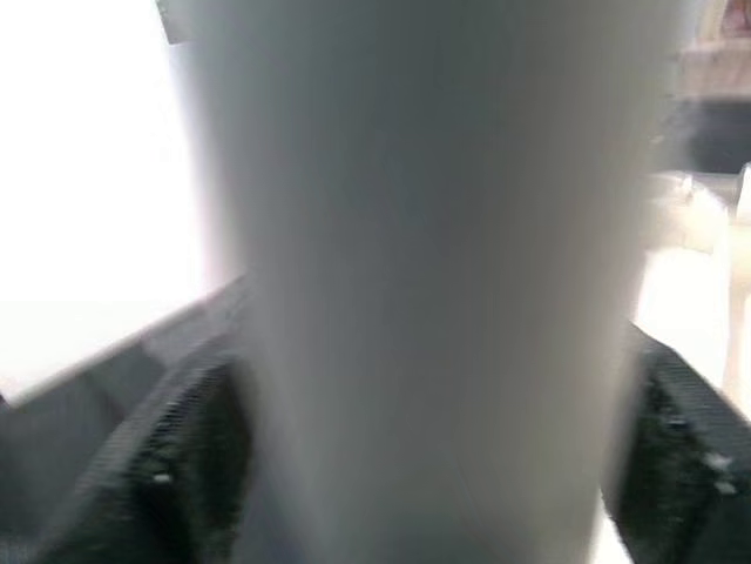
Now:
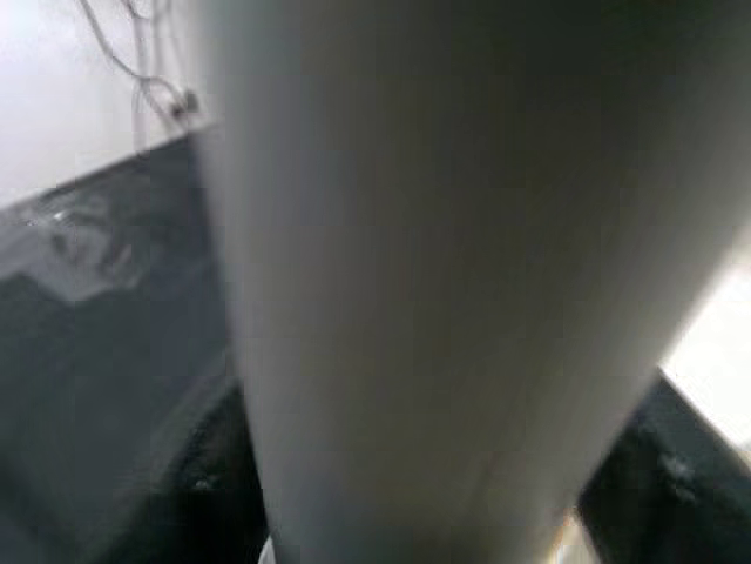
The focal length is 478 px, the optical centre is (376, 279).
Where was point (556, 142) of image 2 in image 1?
out of view
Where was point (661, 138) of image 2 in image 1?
out of view
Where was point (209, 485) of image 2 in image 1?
on the gripper
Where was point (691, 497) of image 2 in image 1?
on the gripper
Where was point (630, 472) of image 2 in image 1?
on the gripper
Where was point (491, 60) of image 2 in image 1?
out of view
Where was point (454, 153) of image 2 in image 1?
out of view
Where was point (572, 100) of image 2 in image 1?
out of view
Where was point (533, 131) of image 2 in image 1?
out of view
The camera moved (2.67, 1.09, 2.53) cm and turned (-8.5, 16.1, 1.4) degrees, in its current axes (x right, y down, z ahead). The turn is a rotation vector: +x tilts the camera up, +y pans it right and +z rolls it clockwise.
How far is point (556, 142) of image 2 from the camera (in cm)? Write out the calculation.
Match in image 1: out of view, so can't triangulate
Estimated depth ≈ 4.0 cm
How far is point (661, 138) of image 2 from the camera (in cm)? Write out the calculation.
Match in image 1: out of view, so can't triangulate
Estimated depth ≈ 4.1 cm
